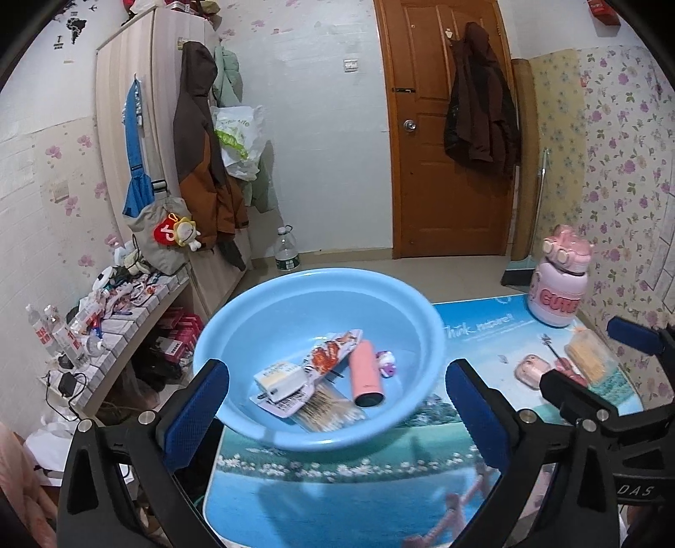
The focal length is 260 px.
How far off is pixel (200, 124) from whoever took this picture? (in centimetres) Roughly is fine. Say it as you would aloud. Seventy-eight centimetres.
How far off is pixel (257, 263) from whoever took this picture? (in centimetres) Roughly is fine. Say it as you would aloud. One hundred eighty-two centimetres.
How far off is pixel (249, 121) from whoever took this picture? (in centimetres) Roughly is fine. Say it as you would aloud. Ninety-eight centimetres.
How far off is pixel (125, 203) from whoever took this picture? (in centimetres) Roughly is fine. Say it as you would aloud. Seventy-eight centimetres.
How far off is pixel (243, 138) from whoever took this picture? (in centimetres) Roughly is fine. Say it as you would aloud. Ninety-five centimetres.
